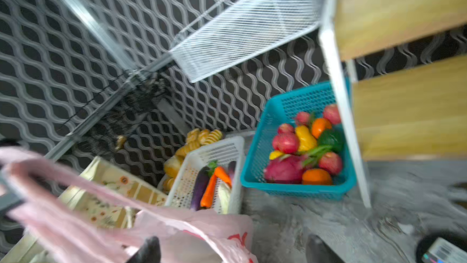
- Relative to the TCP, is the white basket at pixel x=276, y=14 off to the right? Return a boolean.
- true
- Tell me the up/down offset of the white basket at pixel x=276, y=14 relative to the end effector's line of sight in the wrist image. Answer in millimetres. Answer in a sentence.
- The tool-frame vertical offset from the gripper line to the white basket at pixel x=276, y=14 comes out to 141 millimetres up.
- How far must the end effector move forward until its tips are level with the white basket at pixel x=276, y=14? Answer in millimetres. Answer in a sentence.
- Along the gripper's pointing direction, the white basket at pixel x=276, y=14 lies ahead of the fingertips by 365 millimetres.
